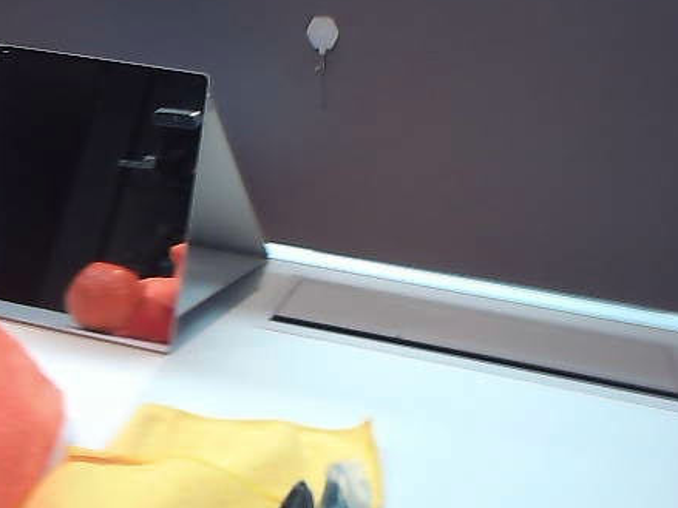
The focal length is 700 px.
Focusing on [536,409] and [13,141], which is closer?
[536,409]

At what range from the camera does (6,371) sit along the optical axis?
43.7 cm

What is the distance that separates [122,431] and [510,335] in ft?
1.188

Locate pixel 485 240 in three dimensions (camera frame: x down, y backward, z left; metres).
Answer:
(-0.014, -0.721, -0.152)

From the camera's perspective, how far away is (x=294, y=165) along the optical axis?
2.434 ft

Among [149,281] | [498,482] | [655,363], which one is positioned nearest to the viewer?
[498,482]

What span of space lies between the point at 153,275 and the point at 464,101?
1.079ft

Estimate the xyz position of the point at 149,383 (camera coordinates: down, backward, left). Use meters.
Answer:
(0.099, -0.558, 0.145)

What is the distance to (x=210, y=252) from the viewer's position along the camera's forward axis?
2.094 feet

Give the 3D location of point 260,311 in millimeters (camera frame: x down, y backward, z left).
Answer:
(54, -676, 74)

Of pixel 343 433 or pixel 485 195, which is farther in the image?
pixel 485 195

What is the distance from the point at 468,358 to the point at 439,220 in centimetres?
16.3

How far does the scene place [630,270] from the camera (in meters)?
0.694

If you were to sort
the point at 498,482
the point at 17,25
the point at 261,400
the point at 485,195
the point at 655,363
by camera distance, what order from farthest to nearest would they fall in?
the point at 17,25, the point at 485,195, the point at 655,363, the point at 261,400, the point at 498,482

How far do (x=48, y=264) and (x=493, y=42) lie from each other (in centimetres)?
44.2

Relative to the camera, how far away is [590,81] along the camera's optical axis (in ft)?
2.075

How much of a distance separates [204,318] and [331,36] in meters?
0.295

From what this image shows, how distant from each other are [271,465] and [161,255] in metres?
0.213

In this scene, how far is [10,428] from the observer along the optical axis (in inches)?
16.17

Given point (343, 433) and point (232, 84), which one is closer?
point (343, 433)

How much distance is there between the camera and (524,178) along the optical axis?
684mm

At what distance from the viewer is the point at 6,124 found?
61.3cm

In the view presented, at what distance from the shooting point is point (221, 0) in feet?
2.271
